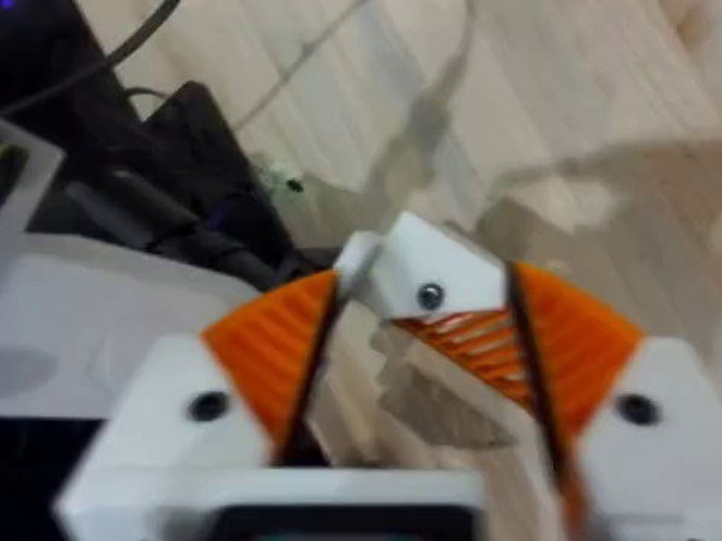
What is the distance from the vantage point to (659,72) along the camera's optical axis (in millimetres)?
296

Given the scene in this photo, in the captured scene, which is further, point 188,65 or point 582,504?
point 188,65

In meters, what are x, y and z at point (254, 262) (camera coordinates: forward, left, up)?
(0.249, 0.046, 0.004)

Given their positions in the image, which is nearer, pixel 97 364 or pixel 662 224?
pixel 97 364

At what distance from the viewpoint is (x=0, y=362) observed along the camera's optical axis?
0.17 metres

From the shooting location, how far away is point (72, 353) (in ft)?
0.59

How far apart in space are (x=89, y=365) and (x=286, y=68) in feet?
0.94

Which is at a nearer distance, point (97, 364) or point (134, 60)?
point (97, 364)

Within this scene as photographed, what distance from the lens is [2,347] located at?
16.8cm

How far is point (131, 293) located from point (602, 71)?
0.28m

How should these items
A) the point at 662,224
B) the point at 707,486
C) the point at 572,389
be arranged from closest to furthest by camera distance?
the point at 707,486 → the point at 572,389 → the point at 662,224

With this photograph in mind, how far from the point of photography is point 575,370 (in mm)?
117

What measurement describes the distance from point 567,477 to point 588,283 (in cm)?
26.1

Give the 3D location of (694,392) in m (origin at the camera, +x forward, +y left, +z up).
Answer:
(0.104, -0.066, -0.024)

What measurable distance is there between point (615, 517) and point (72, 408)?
167 mm

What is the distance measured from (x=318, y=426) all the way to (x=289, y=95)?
0.850 ft

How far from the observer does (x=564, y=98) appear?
322mm

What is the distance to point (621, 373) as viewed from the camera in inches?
4.45

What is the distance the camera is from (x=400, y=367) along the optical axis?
1.336 ft

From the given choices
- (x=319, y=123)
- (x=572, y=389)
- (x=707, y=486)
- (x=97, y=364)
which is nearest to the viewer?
(x=707, y=486)

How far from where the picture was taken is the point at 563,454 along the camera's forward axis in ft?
0.33

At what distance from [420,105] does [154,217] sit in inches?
7.53

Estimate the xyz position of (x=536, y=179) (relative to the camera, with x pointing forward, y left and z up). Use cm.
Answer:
(33.8, -11.1, 5.8)
